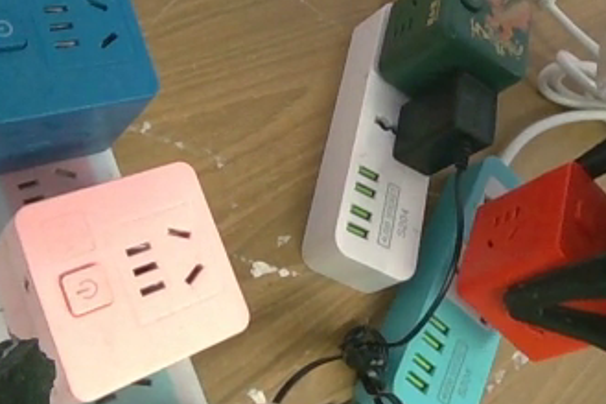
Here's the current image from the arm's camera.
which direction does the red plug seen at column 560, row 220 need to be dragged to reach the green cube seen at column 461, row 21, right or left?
left
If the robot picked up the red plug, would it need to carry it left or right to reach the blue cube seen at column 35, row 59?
left
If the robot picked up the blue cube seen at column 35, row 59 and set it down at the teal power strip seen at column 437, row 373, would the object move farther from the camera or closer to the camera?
farther
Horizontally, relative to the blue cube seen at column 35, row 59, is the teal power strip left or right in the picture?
right
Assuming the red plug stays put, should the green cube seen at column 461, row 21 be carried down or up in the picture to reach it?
down
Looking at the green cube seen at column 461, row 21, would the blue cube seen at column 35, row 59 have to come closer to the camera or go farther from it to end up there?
farther
